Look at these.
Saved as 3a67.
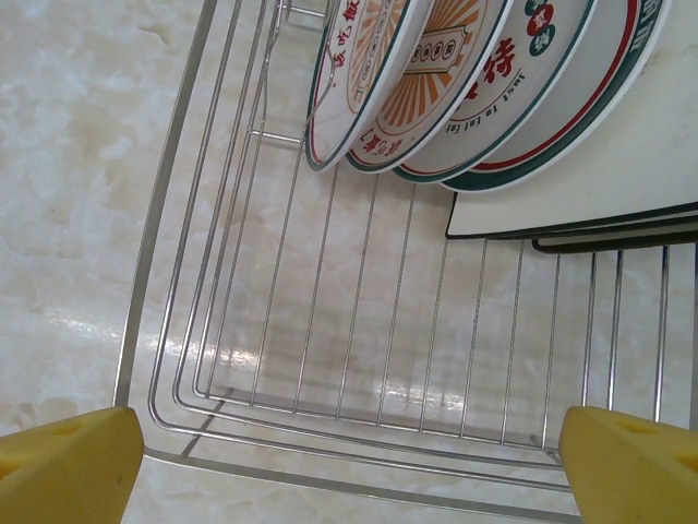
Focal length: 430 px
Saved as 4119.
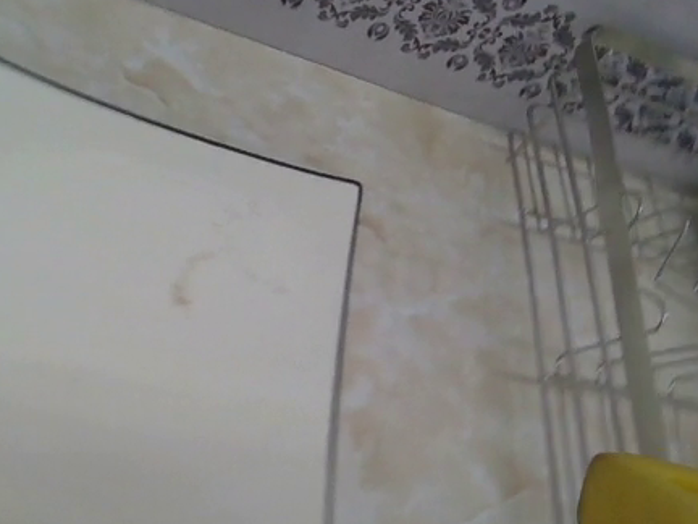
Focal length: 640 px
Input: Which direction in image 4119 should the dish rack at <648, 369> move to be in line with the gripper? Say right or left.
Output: left
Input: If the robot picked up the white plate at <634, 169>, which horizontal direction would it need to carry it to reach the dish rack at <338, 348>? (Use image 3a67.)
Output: left
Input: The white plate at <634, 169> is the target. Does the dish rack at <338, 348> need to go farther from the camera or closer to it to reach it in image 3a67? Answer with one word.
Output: closer
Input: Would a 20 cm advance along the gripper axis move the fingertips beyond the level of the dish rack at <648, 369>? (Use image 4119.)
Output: yes
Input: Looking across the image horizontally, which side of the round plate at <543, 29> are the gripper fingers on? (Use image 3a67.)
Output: left
